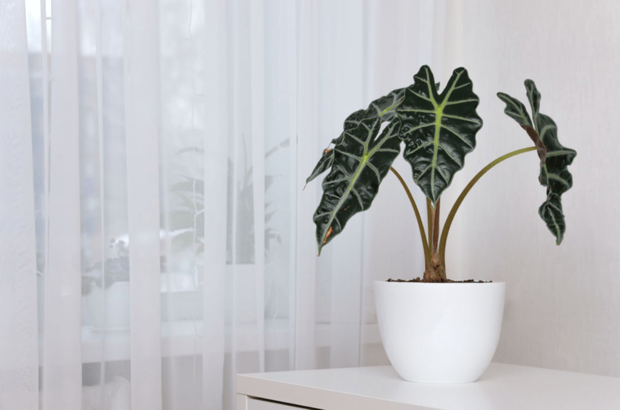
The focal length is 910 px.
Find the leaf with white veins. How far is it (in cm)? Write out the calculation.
Position in the image: (438, 129)
Opposite edges: (433, 203), (457, 68)
Size in pixels = sqrt((457 - 433)**2 + (203 - 68)**2) = 137 px
True size ~ 16.2 cm
Distance = focal length * true size / size in pixels = 910 * 16.2 / 137 = 107.6 cm
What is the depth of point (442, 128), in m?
1.075
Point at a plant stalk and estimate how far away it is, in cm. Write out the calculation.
Position in the image: (465, 194)
Opposite edges: (439, 259), (530, 146)
Size in pixels = sqrt((530 - 439)**2 + (259 - 146)**2) = 145 px
True size ~ 19.1 cm
Distance = focal length * true size / size in pixels = 910 * 19.1 / 145 = 119.9 cm
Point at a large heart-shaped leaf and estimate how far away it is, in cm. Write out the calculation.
Position in the image: (550, 160)
Opposite edges: (525, 80), (560, 241)
Size in pixels = sqrt((560 - 525)**2 + (241 - 80)**2) = 165 px
True size ~ 20.8 cm
Distance = focal length * true size / size in pixels = 910 * 20.8 / 165 = 114.7 cm
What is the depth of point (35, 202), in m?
1.309
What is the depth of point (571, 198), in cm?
134.6
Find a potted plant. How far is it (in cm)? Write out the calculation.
Position in the image: (435, 155)
Opposite edges: (425, 66), (438, 381)
Size in pixels = sqrt((438 - 425)**2 + (381 - 66)**2) = 315 px
True size ~ 39.6 cm
Distance = focal length * true size / size in pixels = 910 * 39.6 / 315 = 114.4 cm
